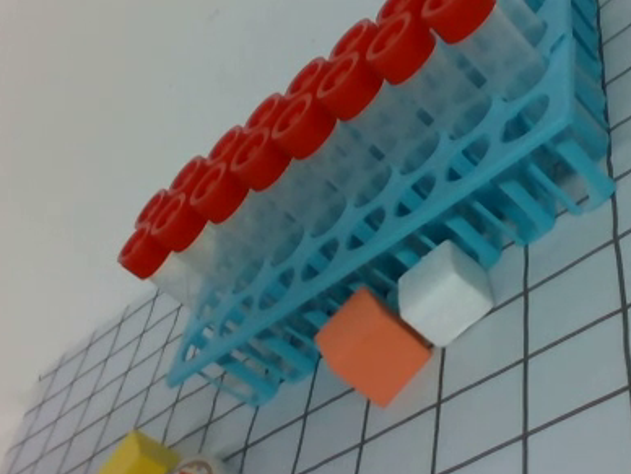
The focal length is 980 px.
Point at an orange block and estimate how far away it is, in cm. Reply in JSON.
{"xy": [369, 347], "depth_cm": 43.4}
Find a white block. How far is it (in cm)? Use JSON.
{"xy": [446, 294], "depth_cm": 42.6}
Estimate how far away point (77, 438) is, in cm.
71.3
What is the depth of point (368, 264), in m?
0.46
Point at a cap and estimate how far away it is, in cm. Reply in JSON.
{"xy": [461, 2], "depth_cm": 40.6}
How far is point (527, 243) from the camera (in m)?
0.45
